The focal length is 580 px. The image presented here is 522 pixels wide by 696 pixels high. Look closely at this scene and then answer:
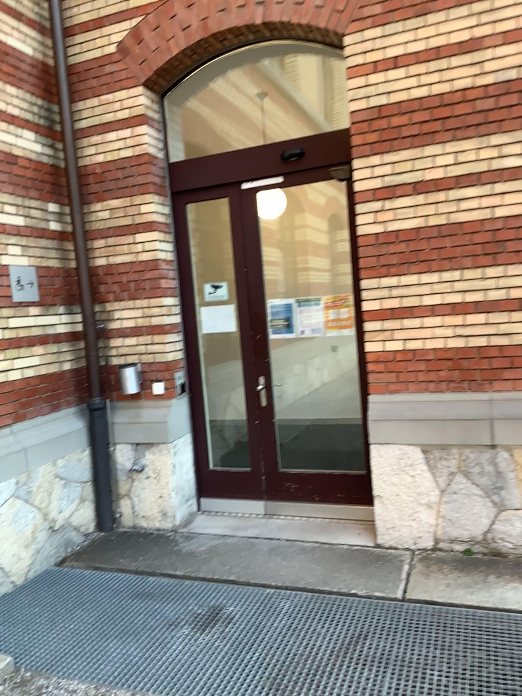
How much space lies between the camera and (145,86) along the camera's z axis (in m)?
4.28

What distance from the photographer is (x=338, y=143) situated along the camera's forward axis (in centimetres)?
408

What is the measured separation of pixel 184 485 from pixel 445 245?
2681 mm

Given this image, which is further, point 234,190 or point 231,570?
point 234,190

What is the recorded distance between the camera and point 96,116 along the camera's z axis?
175 inches

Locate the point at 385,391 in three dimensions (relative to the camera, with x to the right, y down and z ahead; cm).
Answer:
(82, 29, 387)

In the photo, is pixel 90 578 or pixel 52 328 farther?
pixel 52 328

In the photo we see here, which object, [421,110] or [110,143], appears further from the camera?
[110,143]

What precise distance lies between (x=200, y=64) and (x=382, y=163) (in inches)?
63.8

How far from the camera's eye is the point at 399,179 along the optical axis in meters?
3.72

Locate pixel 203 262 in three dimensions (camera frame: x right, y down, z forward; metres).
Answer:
(-0.46, -0.69, 4.67)

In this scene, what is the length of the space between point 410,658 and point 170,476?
2.34 metres

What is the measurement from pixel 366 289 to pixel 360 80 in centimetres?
134

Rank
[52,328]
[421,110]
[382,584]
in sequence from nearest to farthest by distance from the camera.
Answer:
1. [382,584]
2. [421,110]
3. [52,328]

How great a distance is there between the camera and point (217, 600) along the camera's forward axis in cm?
336

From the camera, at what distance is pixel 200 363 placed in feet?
15.7

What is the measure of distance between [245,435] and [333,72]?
3.13 meters

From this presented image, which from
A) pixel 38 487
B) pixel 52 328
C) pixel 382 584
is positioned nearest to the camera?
pixel 382 584

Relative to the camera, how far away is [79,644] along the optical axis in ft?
9.90

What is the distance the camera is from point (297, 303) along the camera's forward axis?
441 cm

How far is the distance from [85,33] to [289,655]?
4424 mm

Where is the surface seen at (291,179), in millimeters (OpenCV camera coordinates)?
(226, -1232, 4256)

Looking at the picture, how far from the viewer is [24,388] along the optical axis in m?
4.05
